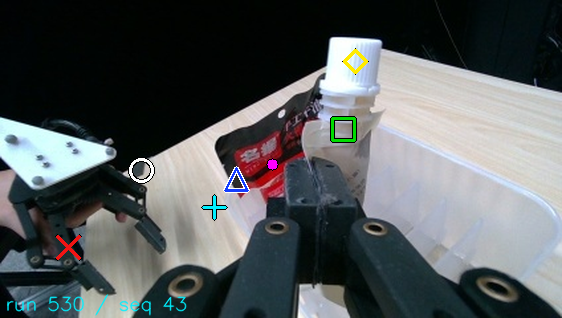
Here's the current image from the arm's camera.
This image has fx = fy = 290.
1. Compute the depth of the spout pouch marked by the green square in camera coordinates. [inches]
approx. 4.4 in
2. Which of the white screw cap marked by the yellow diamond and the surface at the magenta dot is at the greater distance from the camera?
the surface at the magenta dot
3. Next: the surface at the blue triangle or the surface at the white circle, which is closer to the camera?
the surface at the blue triangle
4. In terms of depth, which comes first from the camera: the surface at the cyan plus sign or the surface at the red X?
the surface at the red X
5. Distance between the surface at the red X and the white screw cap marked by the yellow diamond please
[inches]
approx. 11.0 in
